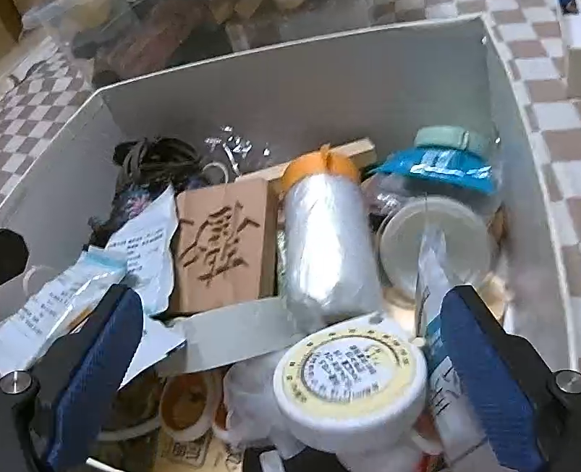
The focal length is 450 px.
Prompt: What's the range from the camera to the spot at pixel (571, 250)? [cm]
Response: 23.3 cm.

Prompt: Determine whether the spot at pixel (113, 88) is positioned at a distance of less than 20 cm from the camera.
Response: No.

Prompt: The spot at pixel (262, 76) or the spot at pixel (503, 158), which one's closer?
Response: The spot at pixel (503, 158).

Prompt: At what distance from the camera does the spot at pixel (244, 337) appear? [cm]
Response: 16.6 cm.

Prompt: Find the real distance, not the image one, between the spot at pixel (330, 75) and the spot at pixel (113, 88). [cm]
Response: 18.1 cm.

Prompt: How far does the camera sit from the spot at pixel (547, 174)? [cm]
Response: 27.8 cm.

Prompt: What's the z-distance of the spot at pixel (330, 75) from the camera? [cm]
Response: 28.3 cm.

